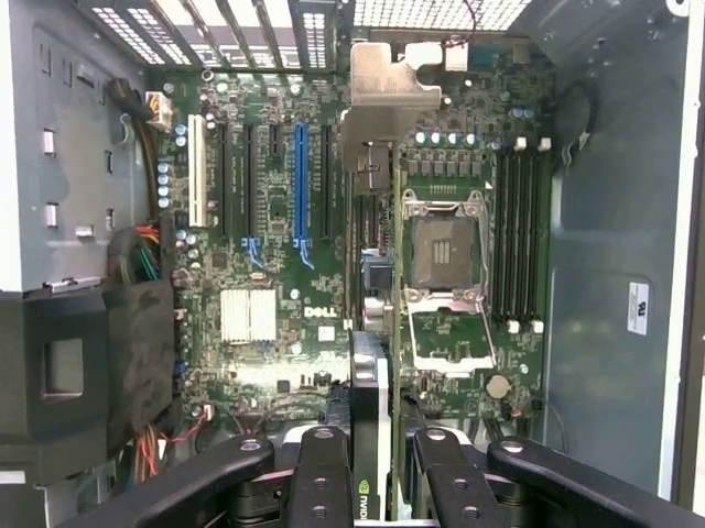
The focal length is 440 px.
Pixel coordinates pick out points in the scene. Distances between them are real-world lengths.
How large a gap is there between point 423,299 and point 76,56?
0.285m

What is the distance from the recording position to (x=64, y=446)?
0.227 meters

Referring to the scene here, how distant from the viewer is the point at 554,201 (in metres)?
0.357

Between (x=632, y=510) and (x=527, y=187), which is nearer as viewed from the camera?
(x=632, y=510)

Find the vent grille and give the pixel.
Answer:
[435,12]

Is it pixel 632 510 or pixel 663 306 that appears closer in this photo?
pixel 632 510

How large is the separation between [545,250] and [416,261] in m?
0.109

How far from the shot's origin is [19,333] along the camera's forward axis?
0.206 m

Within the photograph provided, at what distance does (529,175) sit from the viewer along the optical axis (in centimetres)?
35.6

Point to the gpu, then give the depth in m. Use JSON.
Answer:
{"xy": [369, 369], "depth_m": 0.134}

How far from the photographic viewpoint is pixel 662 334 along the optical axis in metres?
0.233

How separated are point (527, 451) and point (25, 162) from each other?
0.249 meters

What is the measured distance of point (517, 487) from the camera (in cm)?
9.4

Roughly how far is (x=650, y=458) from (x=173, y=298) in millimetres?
339

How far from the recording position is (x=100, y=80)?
0.908 ft

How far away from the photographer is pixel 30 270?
0.214 meters

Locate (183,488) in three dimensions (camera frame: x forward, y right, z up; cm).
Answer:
(8.1, -3.2, -4.1)

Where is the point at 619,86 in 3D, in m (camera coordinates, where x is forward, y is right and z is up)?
(0.273, 0.171, 0.116)
